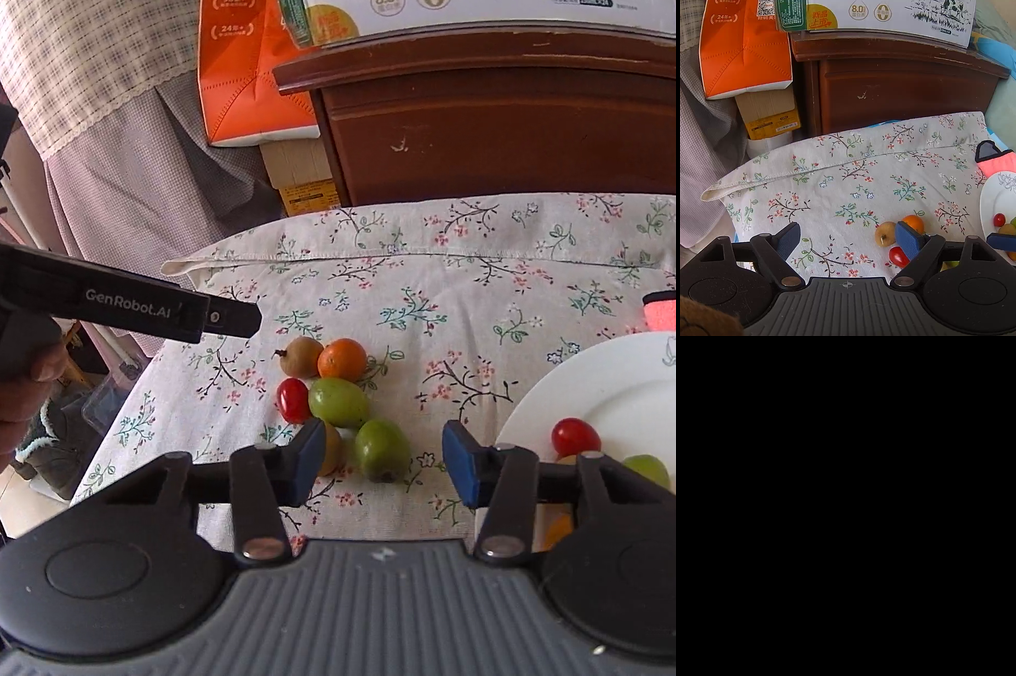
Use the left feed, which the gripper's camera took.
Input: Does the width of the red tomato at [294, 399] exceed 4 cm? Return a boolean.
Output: False
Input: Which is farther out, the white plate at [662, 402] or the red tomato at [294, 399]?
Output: The red tomato is further away.
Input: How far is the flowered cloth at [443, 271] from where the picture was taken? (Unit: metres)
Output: Depth: 0.321 m.
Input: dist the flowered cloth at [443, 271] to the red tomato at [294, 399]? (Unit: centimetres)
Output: roughly 15.9 cm
